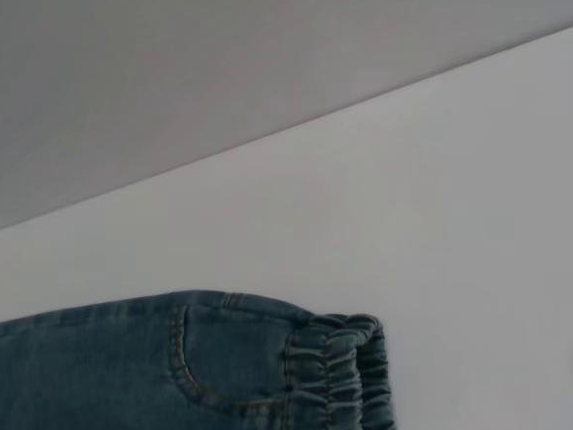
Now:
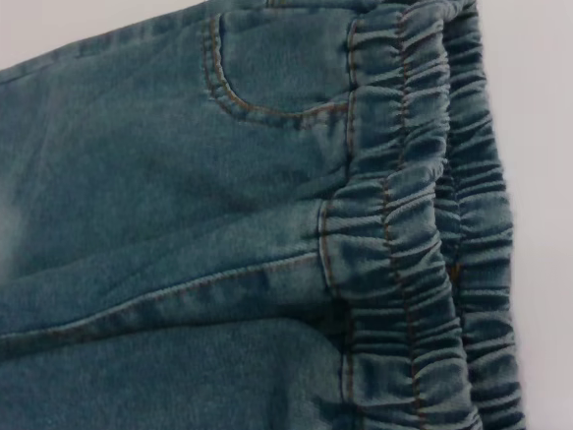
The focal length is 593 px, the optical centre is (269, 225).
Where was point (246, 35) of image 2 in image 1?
[205, 329]
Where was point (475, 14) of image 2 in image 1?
[382, 337]
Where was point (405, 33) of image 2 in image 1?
[328, 355]
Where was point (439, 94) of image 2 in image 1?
[354, 408]
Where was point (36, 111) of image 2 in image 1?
[13, 372]
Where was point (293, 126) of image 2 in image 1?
[239, 414]
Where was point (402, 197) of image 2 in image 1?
out of view
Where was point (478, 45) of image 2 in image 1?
[384, 363]
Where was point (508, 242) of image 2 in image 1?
out of view
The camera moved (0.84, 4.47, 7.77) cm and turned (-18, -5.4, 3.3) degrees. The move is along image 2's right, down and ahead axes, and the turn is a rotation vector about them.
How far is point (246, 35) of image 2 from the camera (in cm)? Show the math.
Same point in image 1: (205, 329)
Lens distortion: small
With the camera's turn undone = (205, 329) rotated by (18, 5.4, -3.3) degrees = (262, 143)
Shift in y = 143 - 35 = 108 px
Pixels from centre = 143 - 225 = -82 px
Depth = (focal length × move down - pixels from centre × move ahead) / shift = (593 × 4.47 - (-82) × 7.77) / 108 = (2650.71 - (-637.14)) / 108 = 3287.85 / 108 = 30.4 cm
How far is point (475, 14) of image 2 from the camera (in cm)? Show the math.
Same point in image 1: (382, 337)
Lens distortion: small
With the camera's turn undone = (382, 337) rotated by (18, 5.4, -3.3) degrees = (441, 141)
Shift in y = 141 - 14 = 127 px
Pixels from centre = 141 - 225 = -84 px
Depth = (focal length × move down - pixels from centre × move ahead) / shift = (593 × 4.47 - (-84) × 7.77) / 127 = (2650.71 - (-652.68)) / 127 = 3303.39 / 127 = 26.0 cm
